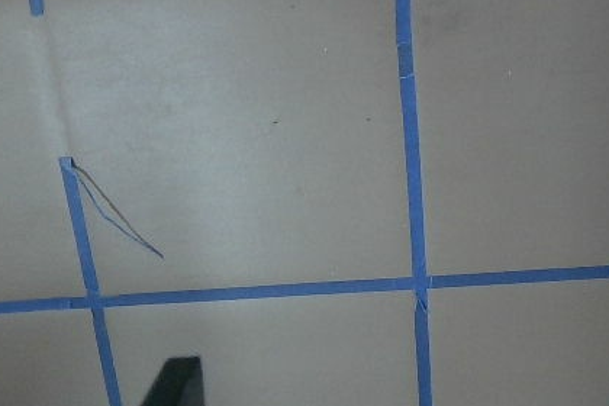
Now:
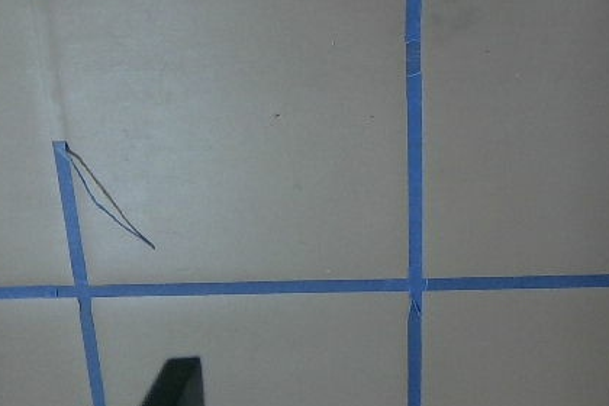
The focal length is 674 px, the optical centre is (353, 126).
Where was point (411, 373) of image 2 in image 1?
[419, 370]
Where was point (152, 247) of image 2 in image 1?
[161, 256]
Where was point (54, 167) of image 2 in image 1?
[61, 182]
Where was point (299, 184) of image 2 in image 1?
[300, 189]
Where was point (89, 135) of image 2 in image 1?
[93, 150]
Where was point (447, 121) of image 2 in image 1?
[442, 120]
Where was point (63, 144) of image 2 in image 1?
[68, 159]
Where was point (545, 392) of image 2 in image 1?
[554, 384]
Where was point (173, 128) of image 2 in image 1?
[174, 139]
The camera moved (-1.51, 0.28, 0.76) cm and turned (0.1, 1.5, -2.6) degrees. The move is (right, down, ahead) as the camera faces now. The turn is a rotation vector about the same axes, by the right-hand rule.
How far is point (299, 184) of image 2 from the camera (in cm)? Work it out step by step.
In image 1: (300, 189)
Lens distortion: small
Without the rotation = (300, 189) rotated by (-0.1, -1.5, 2.6) degrees = (279, 187)
Parallax in x = 279 - 299 = -20 px
Pixels from centre = 279 - 353 = -74 px
Depth = (focal length × move right - pixels from centre × move ahead) / parallax = (674 × (-1.51) - (-74) × 0.76) / (-20) = (-1017.74 - (-56.24)) / (-20) = -961.5 / (-20) = 48.1 cm
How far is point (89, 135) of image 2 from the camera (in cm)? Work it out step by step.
In image 1: (93, 150)
Lens distortion: small
Without the rotation = (93, 150) rotated by (-0.1, -1.5, 2.6) degrees = (72, 139)
Parallax in x = 72 - 89 = -17 px
Pixels from centre = 72 - 353 = -281 px
Depth = (focal length × move right - pixels from centre × move ahead) / parallax = (674 × (-1.51) - (-281) × 0.76) / (-17) = (-1017.74 - (-213.56)) / (-17) = -804.18 / (-17) = 47.3 cm
